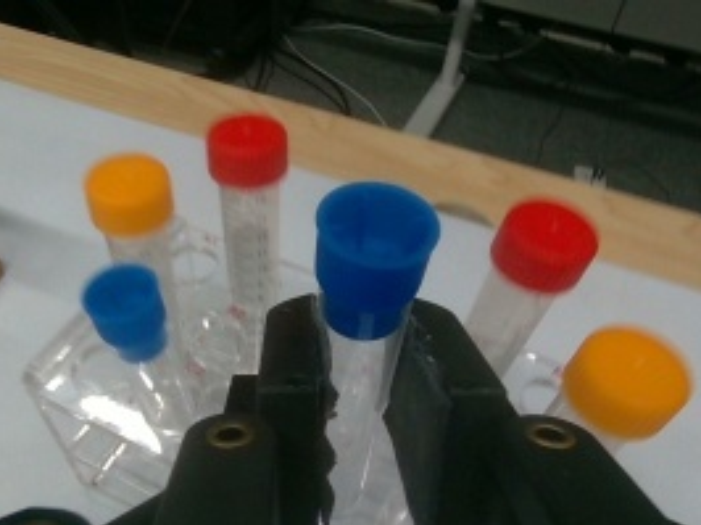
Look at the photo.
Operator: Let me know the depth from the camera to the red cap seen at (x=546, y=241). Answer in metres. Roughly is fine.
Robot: Depth: 0.12m.
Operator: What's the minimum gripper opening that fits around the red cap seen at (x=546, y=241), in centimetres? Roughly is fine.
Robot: roughly 2cm
